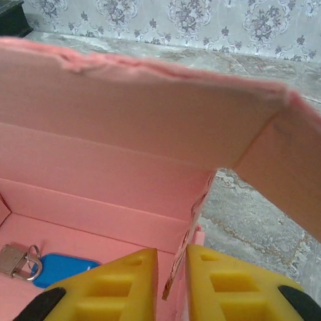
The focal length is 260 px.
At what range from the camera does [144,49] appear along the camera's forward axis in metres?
0.39

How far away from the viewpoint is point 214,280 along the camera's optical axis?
0.07 metres

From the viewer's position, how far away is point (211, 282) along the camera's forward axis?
0.07m

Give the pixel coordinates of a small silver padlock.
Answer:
(14, 261)

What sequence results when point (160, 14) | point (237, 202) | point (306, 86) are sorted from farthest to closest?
1. point (160, 14)
2. point (306, 86)
3. point (237, 202)

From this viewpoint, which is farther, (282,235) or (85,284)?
(282,235)

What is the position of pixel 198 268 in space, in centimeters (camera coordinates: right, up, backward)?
(1.1, -3.0, -7.3)

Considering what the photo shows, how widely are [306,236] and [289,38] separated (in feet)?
1.07

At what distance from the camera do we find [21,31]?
15.91 inches

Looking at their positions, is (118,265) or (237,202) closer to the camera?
(118,265)

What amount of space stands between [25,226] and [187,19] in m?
0.37

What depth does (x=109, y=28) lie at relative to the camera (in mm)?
438

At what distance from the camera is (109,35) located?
1.465 feet

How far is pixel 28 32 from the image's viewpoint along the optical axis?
41.6cm

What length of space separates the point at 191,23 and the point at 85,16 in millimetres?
174

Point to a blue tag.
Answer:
(64, 269)

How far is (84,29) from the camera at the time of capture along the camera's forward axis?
17.60 inches

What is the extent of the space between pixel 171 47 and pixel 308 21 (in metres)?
0.20

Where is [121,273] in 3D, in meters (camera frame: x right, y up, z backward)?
(-0.011, -0.031, -0.072)
